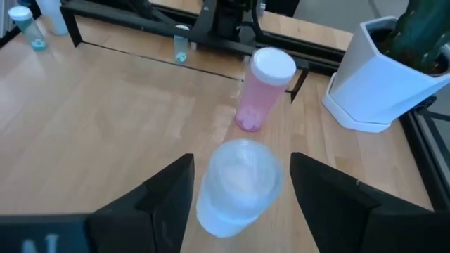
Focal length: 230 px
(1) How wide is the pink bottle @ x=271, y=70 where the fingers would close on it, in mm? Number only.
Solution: 24
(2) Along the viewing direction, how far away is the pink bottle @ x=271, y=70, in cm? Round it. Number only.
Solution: 13
